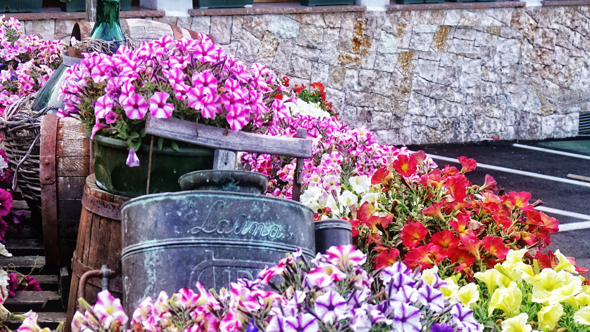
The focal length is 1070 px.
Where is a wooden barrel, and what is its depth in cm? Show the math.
Location: (62, 185)
Opposite edges: (58, 266), (65, 117)
Size in pixels = √((65 - 58)² + (266 - 117)²) = 149 px
Actual size ≈ 35.9 cm
Distance = focal length · actual size / size in pixels = 1070 · 35.9 / 149 = 257.8 cm
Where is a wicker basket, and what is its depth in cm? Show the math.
Location: (23, 152)
Opposite edges: (16, 103), (36, 229)
Size in pixels = √((36 - 16)² + (229 - 103)²) = 128 px
Actual size ≈ 34.7 cm
Distance = focal length · actual size / size in pixels = 1070 · 34.7 / 128 = 290.1 cm
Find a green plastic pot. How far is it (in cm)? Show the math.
Location: (139, 174)
Opposite edges: (93, 167), (211, 164)
Size in pixels = √((211 - 93)² + (167 - 164)²) = 118 px
Actual size ≈ 24.8 cm
Distance = focal length · actual size / size in pixels = 1070 · 24.8 / 118 = 224.9 cm
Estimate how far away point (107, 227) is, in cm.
229.3
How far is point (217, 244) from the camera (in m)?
1.979
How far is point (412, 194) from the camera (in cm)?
240.1
